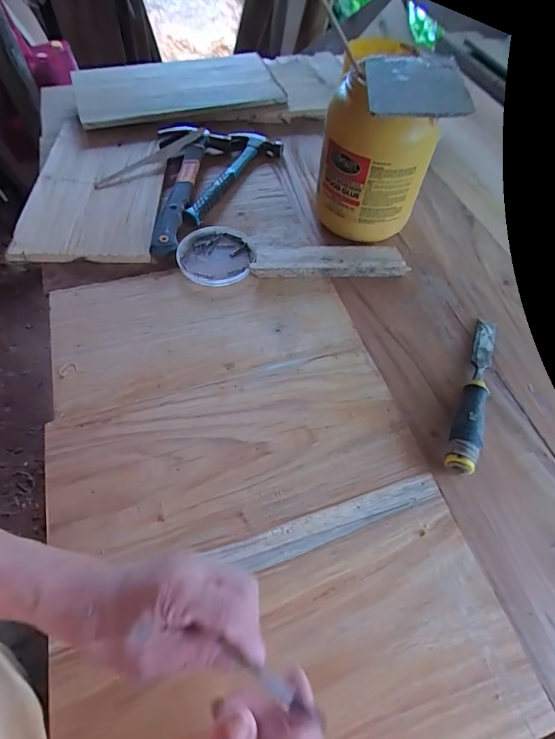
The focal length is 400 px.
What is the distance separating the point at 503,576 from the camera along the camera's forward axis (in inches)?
16.15

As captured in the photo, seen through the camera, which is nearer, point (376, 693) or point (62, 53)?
point (376, 693)

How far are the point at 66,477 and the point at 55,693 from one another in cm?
19.1

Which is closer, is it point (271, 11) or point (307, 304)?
point (307, 304)

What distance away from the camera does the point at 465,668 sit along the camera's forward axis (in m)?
0.37

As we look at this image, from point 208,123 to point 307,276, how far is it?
42.1 centimetres

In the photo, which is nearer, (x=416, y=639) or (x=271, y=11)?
(x=416, y=639)

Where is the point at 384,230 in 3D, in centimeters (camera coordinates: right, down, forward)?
(17.2, -22.4, 64.5)

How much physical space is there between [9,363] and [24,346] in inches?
3.36

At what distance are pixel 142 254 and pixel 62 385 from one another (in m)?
0.23

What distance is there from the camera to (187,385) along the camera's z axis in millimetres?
512

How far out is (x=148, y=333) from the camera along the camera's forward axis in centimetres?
55.5

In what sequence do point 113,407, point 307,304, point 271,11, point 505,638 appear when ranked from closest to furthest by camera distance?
point 505,638, point 113,407, point 307,304, point 271,11

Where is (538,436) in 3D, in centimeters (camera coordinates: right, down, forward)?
(32.6, 8.4, 50.1)

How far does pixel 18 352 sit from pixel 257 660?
4.904 ft

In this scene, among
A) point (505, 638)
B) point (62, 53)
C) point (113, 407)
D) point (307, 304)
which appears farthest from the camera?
point (62, 53)

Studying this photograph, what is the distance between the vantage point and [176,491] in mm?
443

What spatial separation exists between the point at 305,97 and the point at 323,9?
1.72 m

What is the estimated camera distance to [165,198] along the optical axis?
2.258 feet

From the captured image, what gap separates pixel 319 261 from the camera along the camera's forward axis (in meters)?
0.62

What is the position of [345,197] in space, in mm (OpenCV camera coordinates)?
(101, -258, 600)

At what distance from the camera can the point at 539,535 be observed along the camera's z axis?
17.10 inches

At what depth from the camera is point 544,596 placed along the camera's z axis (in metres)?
0.40
